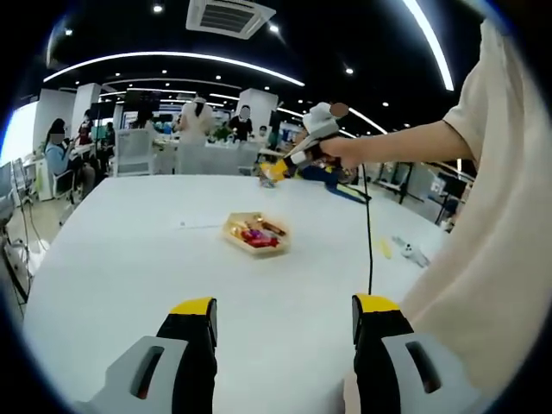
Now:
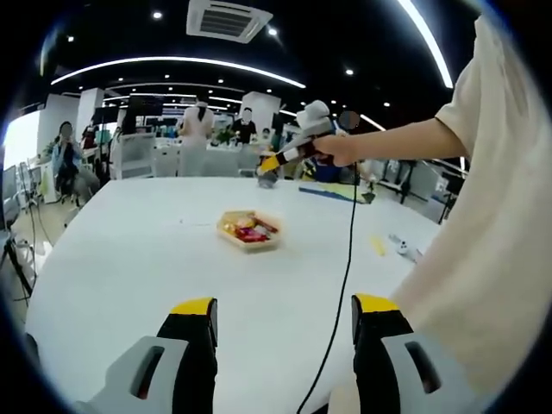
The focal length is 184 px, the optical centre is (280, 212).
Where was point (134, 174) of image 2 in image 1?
[130, 171]
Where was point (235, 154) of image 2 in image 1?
[233, 152]
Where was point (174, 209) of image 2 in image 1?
[175, 209]
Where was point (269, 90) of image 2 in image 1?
[267, 88]
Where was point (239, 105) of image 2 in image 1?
[236, 102]
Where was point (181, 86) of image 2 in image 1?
[178, 82]
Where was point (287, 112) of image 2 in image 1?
[285, 110]
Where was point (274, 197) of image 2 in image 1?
[279, 198]
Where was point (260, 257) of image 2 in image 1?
[268, 261]
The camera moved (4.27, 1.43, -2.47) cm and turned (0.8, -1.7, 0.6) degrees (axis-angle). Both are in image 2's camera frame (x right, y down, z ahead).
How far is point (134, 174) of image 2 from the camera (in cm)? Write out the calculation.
In image 1: (130, 171)
Lens distortion: too large to triangulate
Estimated depth ≈ 150.8 cm
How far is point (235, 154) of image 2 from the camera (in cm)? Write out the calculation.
In image 1: (233, 152)
Lens distortion: small
With the camera's turn undone = (233, 152) rotated by (-0.8, 1.7, -0.6) degrees = (238, 156)
Parallax in x = 238 − 235 = 3 px, too small to triangulate
Estimated depth ≈ 134.0 cm
